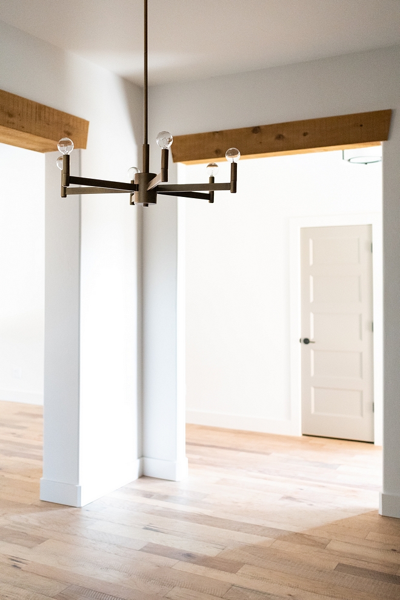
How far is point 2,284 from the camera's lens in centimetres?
732

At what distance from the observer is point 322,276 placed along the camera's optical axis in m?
5.57

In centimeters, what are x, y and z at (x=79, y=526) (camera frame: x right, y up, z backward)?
(-70, -132, -336)

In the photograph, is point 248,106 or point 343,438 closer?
point 248,106

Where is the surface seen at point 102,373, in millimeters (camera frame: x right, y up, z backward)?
(-662, -497, -3920)

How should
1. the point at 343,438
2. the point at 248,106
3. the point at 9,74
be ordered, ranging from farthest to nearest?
1. the point at 343,438
2. the point at 248,106
3. the point at 9,74

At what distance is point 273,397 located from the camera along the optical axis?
571 cm

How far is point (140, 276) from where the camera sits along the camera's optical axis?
4.32m

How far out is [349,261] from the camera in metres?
5.45

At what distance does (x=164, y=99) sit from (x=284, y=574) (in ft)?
10.6

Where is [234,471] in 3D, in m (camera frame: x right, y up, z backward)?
(0.26, -1.33, -4.45)

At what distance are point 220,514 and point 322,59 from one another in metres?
2.96

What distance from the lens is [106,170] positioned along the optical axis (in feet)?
13.0

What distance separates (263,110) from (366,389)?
2.82 metres

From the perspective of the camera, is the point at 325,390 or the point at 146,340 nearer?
the point at 146,340

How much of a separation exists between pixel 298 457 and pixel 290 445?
0.37 m

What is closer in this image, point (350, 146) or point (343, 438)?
point (350, 146)

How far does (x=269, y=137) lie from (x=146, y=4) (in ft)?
4.63

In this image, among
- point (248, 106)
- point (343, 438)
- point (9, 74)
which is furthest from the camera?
point (343, 438)

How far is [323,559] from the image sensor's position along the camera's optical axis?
2971mm

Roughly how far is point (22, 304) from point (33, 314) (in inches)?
8.0

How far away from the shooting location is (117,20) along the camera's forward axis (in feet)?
10.4

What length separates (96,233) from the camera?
3828 millimetres
